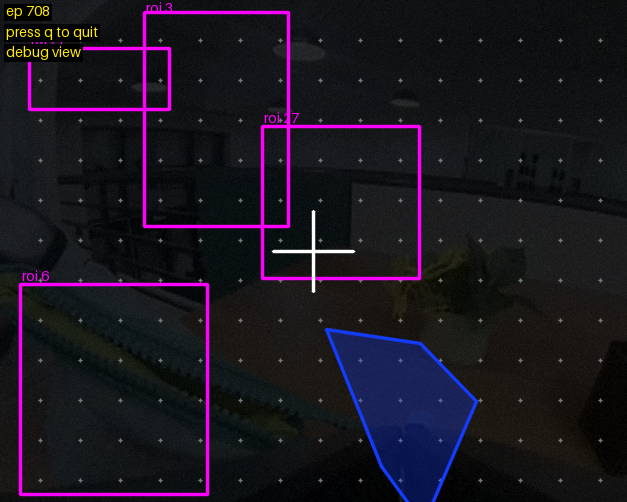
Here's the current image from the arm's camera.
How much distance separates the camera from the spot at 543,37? I'd say 3.01 m.
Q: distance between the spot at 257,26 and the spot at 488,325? That's roughly 4.74 m.
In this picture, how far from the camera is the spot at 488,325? Looks like 0.37 m.
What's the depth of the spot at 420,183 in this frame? Estimated at 0.85 m.
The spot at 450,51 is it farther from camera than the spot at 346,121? No
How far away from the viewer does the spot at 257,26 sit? Depth: 3.87 m.
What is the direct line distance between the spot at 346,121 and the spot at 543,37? ~3.38 m
